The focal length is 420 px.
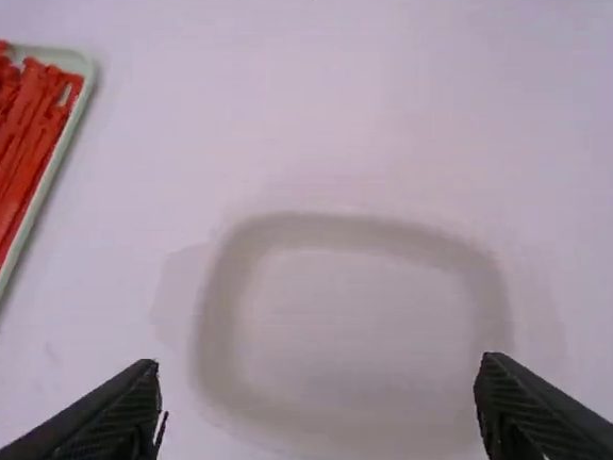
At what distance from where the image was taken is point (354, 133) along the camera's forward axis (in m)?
0.334

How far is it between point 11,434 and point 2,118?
24.5cm

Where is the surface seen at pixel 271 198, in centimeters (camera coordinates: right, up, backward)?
(-2.6, 2.4, -31.9)

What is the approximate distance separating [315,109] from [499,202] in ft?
0.533

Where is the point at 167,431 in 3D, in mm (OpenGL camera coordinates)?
(-88, -128, -265)

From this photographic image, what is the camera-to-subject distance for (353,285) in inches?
11.28

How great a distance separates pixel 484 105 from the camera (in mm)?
335

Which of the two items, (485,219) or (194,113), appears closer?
(485,219)

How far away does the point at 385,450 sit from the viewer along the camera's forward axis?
0.742 feet

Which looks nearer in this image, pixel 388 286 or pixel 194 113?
pixel 388 286

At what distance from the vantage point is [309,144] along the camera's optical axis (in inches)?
13.14

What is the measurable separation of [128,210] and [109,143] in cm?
6.7

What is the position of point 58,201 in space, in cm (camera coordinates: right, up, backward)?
(-19.6, 2.2, -33.2)

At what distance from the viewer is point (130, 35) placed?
1.283 feet

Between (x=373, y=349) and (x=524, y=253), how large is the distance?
12.7 centimetres

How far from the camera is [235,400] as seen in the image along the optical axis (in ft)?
0.813

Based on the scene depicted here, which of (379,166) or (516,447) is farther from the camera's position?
(379,166)

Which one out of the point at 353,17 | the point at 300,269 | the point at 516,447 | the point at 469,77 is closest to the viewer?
the point at 516,447

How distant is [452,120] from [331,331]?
0.633 ft

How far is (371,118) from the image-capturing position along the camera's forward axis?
0.338 m

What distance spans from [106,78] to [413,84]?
270 mm

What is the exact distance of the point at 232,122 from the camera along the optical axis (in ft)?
1.136

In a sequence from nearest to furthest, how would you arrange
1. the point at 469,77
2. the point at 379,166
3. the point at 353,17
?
the point at 379,166, the point at 469,77, the point at 353,17
